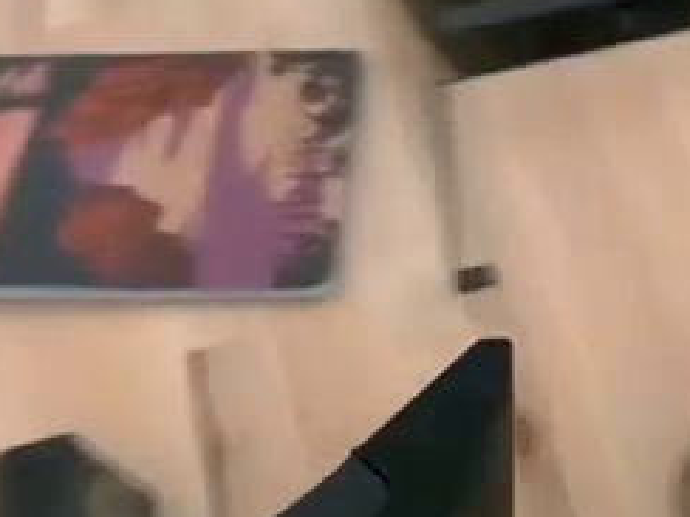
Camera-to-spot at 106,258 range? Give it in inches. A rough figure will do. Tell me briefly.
Around 19 inches.
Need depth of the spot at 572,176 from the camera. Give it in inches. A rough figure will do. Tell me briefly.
Looks like 12 inches.
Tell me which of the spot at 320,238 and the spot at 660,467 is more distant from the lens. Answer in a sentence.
The spot at 320,238 lies farther out.
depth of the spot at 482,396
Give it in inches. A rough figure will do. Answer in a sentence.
It's 3 inches away.
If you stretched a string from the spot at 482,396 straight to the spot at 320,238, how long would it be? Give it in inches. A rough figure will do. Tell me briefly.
Somewhere around 15 inches.
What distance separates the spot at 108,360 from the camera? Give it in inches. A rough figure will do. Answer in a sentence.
I'd say 18 inches.
